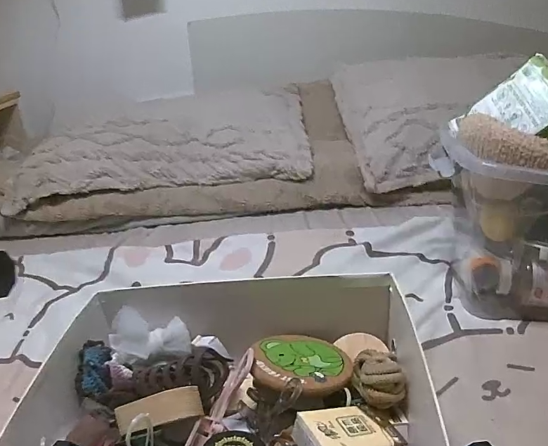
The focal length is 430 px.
A string stretched from the pillows at <166, 153> to the green frog coaster at <301, 362> would measure 0.628 meters.
A string stretched from the spot at <117, 108> to the spot at <542, 5> would measure 1.342 meters.
A string stretched from the spot at <303, 290> to the spot at <140, 188> would measure 0.539 meters.
A string stretched from the spot at <40, 287> to the spot at <358, 56> would measure 0.977 meters.
Between the pillows at <166, 153> and the green frog coaster at <301, 362>, the one lying at greater depth is the pillows.
The distance from the camera to the spot at <303, 290> is 0.410 meters.
